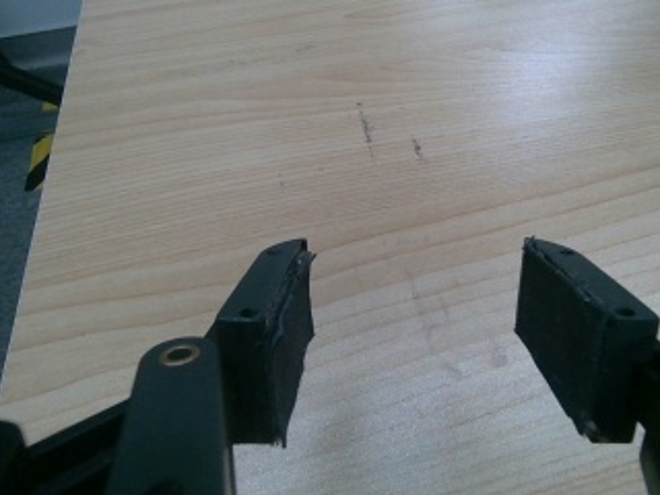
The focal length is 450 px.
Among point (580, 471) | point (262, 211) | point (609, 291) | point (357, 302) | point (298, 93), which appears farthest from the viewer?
point (298, 93)

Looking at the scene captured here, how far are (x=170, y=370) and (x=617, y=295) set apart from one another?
73 mm

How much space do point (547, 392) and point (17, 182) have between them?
1.366 metres

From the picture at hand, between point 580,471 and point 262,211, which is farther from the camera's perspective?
point 262,211

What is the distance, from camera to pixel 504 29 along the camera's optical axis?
0.801 feet

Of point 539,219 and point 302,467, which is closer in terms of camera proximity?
point 302,467

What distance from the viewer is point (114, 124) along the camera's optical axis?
0.229 metres

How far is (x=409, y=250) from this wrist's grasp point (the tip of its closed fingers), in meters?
0.063

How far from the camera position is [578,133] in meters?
0.197

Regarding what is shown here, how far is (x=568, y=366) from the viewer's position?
0.260ft

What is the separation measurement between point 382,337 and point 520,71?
0.162 meters

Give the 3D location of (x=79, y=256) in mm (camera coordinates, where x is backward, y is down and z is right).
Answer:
(-187, 4, -100)

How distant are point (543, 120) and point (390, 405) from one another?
151 mm

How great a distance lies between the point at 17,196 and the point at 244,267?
1228mm

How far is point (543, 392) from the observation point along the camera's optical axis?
138 millimetres

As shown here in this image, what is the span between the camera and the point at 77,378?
0.523 ft

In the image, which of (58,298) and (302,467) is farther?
(58,298)

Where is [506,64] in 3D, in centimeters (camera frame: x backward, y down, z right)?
(-22.7, -9.6, 9.3)

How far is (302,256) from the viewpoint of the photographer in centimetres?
9.8

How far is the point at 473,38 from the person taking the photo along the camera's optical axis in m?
0.242

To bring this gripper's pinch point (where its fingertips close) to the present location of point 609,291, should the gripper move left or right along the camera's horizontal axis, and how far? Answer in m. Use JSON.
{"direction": "right", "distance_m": 0.028}

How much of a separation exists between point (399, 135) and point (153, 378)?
168mm

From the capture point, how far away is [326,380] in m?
0.149

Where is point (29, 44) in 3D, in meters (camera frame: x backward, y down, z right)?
(-1.231, -0.533, -0.782)

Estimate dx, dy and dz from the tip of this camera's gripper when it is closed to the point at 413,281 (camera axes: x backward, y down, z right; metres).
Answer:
(-0.054, 0.006, 0.011)

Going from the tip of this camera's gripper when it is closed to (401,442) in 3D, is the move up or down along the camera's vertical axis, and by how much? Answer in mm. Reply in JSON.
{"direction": "down", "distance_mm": 54}

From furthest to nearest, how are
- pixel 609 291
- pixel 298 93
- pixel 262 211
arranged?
pixel 298 93 > pixel 262 211 > pixel 609 291
